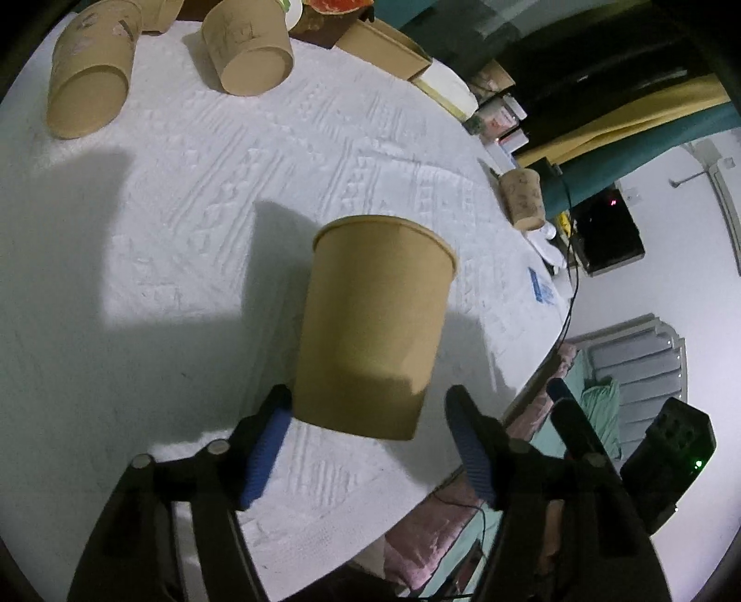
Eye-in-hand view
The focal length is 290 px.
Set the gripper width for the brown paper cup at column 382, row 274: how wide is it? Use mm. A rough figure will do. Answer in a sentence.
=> A gripper closing on the brown paper cup at column 382, row 274 needs an opening of about 55mm.
